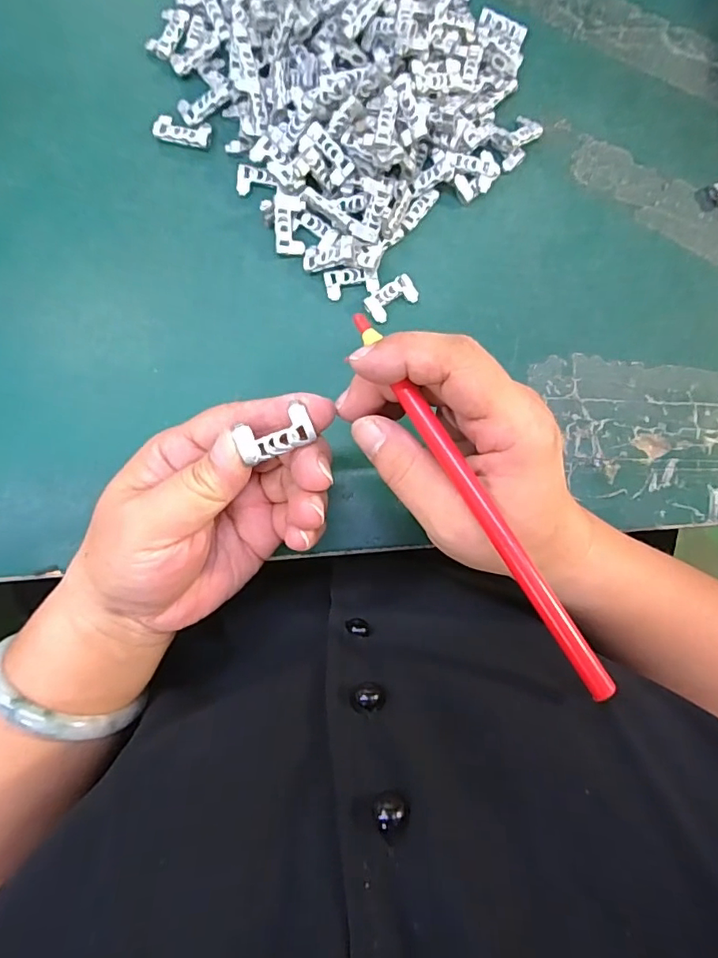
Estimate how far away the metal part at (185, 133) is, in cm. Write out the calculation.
Opposite edges: (152, 126), (211, 138)
Physical span across the line of sight: about 3.5 cm
Apparent span = sqrt((211 - 152)^2 + (138 - 126)^2) = 60 px
Focal length: about 520 px
Distance from the camera = focal length * physical span / apparent span = 520 * 3.5 / 60 = 30.3 cm
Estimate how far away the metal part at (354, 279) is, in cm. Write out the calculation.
Opposite edges: (325, 287), (378, 276)
Physical span across the line of sight: about 3.1 cm
Apparent span = sqrt((378 - 325)^2 + (287 - 276)^2) = 54 px
Distance from the camera = focal length * physical span / apparent span = 520 * 3.1 / 54 = 29.9 cm
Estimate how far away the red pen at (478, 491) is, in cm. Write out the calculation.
Opposite edges: (353, 313), (609, 698)
Physical span across the line of sight: about 17.0 cm
Apparent span = sqrt((609 - 353)^2 + (698 - 313)^2) = 462 px
Distance from the camera = focal length * physical span / apparent span = 520 * 17.0 / 462 = 19.1 cm
